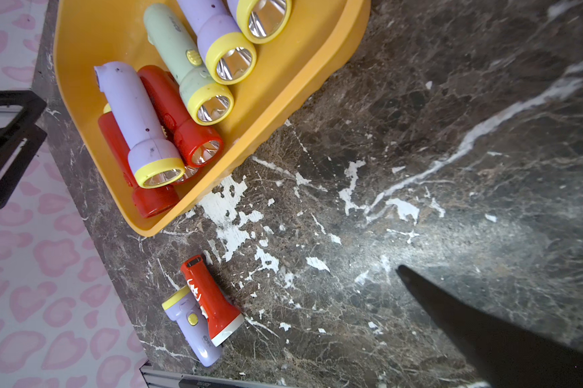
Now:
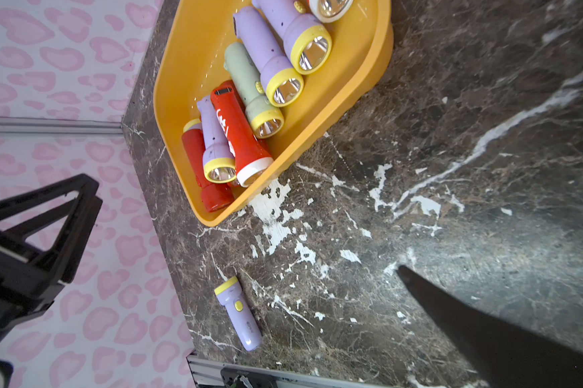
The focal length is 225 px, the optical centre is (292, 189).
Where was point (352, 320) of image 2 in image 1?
[321, 330]
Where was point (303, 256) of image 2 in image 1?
[265, 263]
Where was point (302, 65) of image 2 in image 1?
[253, 30]
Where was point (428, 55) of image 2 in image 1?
[411, 27]
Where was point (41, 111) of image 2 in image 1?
out of view
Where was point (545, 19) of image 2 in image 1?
out of view
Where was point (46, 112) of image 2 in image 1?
out of view
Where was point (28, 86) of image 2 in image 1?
out of view
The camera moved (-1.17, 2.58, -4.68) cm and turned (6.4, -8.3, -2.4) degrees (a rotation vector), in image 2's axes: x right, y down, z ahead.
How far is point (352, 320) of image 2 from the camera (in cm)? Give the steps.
Match in image 1: (321, 330)
Lens distortion: small, but non-square pixels can throw off triangulation
Estimated depth ≈ 25.6 cm
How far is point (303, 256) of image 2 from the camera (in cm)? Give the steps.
Match in image 1: (265, 263)
Lens distortion: small
Without the rotation = (265, 263) rotated by (-6.4, 8.3, 2.4) degrees = (294, 291)
Parallax in y = 291 - 256 = 35 px
Pixels from centre = 291 - 189 = 102 px
Depth = (focal length × move down - pixels from centre × move ahead) / parallax = (225 × 2.58 - 102 × (-4.68)) / 35 = (580.5 - (-477.36)) / 35 = 1057.86 / 35 = 30.2 cm
